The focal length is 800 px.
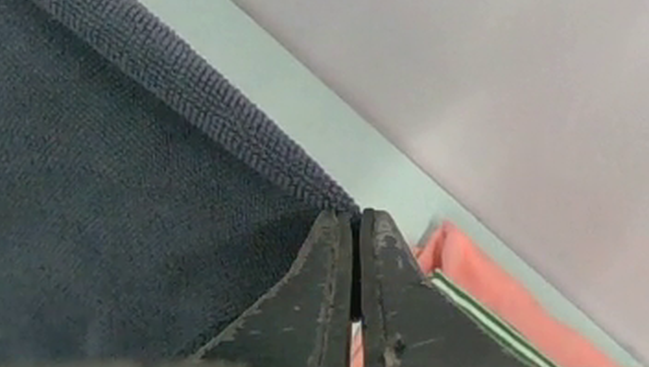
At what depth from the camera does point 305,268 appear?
4.37 inches

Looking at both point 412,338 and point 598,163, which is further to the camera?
point 598,163

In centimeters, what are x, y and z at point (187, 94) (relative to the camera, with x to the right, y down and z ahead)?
(-2.6, -1.7, 15.4)

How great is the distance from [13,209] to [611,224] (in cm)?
50.9

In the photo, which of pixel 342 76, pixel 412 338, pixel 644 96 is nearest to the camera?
pixel 412 338

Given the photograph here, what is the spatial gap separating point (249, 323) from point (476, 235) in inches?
23.35

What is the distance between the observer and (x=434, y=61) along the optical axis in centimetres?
60.1

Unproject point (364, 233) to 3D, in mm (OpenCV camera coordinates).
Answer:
(7, 8, 129)

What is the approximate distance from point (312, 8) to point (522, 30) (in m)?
0.175

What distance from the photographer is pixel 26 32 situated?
18.3 centimetres

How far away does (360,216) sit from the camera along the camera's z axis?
5.40 inches

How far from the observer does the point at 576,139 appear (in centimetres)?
57.6

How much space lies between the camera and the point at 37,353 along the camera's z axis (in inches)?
7.86

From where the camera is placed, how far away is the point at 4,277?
7.75 inches

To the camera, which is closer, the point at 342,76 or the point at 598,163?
the point at 598,163

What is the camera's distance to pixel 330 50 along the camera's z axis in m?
0.649

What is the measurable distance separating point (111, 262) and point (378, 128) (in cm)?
49.3

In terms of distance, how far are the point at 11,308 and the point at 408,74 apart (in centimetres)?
46.3

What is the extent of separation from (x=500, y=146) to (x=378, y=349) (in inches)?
21.72

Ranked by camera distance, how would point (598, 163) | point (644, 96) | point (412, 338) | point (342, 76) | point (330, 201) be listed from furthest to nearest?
point (342, 76), point (598, 163), point (644, 96), point (330, 201), point (412, 338)

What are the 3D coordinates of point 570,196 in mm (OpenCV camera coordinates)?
(193, 10, 612)

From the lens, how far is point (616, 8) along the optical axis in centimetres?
49.6
